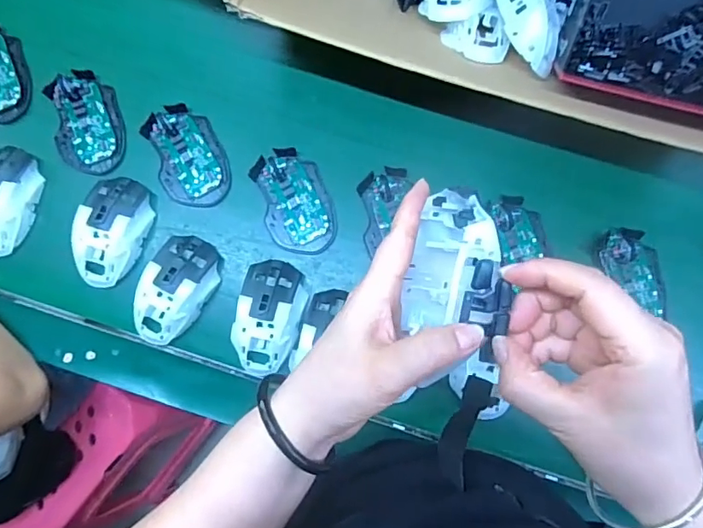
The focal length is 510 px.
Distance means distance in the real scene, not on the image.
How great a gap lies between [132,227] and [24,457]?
0.421m

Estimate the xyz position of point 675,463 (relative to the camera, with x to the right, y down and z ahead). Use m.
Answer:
(0.143, 0.088, 0.222)

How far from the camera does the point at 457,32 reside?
47.0 cm

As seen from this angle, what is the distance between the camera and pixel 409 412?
0.525 meters

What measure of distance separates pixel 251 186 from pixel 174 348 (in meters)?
0.192

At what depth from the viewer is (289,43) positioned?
577 millimetres

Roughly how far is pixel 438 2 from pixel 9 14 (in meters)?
0.488

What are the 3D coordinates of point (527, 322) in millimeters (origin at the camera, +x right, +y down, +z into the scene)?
(91, 30, 260)

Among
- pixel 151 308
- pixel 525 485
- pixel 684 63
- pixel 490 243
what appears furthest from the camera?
pixel 151 308

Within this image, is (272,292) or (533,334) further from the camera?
(272,292)

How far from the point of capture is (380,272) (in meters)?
0.275

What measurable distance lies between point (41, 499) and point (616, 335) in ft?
2.873

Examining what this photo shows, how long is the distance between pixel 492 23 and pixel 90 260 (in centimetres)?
46.5

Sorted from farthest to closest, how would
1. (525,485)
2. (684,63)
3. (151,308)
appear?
(151,308) → (684,63) → (525,485)

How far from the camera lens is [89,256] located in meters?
0.530

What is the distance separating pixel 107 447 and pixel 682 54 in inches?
35.69

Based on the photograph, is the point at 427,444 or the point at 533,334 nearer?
the point at 533,334

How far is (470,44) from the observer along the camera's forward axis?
46.9 centimetres

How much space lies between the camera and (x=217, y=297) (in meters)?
0.549

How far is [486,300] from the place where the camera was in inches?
10.29

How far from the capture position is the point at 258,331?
1.668 feet

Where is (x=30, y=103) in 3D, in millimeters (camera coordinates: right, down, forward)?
(-360, -179, 577)

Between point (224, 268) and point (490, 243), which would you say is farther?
point (224, 268)
